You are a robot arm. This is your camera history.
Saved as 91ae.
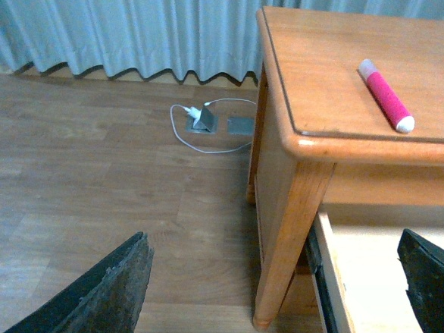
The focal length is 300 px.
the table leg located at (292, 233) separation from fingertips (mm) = 275
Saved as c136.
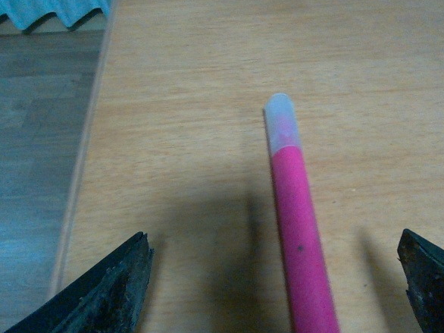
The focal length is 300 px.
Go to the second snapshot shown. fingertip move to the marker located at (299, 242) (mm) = right by 12 / down by 12 / forward by 13
